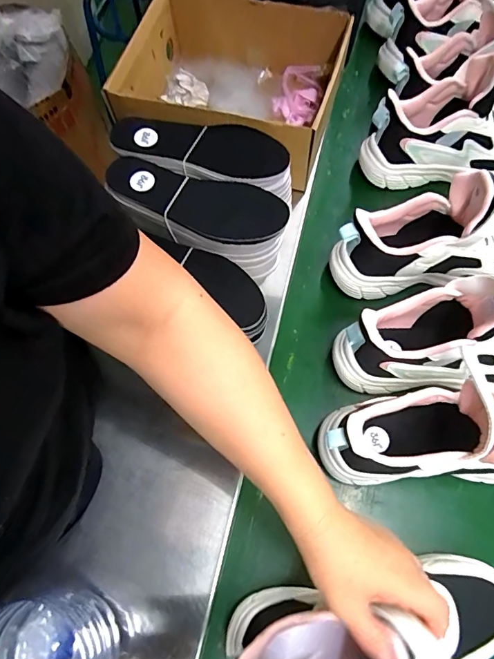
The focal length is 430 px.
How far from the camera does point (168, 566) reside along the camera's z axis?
0.399m

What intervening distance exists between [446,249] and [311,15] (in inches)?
14.47

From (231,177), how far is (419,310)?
25.4cm

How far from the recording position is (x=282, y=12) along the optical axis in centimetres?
58.7

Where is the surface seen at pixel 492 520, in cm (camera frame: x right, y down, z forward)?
(25.6, 19.9, 42.8)

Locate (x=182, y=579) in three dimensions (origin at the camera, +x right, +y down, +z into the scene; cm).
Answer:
(-6.1, 23.7, 39.3)

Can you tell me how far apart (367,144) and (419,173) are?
3.21 inches

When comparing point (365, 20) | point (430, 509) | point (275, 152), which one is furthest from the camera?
point (365, 20)

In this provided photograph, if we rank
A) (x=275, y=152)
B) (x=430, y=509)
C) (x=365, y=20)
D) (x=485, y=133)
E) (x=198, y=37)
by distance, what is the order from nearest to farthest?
(x=430, y=509) → (x=275, y=152) → (x=485, y=133) → (x=198, y=37) → (x=365, y=20)

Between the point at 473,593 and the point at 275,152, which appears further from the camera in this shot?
the point at 275,152

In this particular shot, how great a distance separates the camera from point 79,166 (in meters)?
0.223

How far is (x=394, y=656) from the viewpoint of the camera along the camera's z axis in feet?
0.897

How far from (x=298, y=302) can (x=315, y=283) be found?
1.38 inches

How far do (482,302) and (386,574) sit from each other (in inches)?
10.95

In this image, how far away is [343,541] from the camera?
11.04 inches

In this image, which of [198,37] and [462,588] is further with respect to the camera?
[198,37]

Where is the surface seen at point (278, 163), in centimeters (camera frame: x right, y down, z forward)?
(3.5, -18.2, 47.9)

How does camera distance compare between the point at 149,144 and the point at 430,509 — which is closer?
the point at 430,509

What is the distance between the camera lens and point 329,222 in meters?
0.588

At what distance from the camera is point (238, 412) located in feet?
0.941

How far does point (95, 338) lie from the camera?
11.15 inches

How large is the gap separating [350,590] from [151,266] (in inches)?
9.81

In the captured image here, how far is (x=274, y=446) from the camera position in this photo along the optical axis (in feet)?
0.941
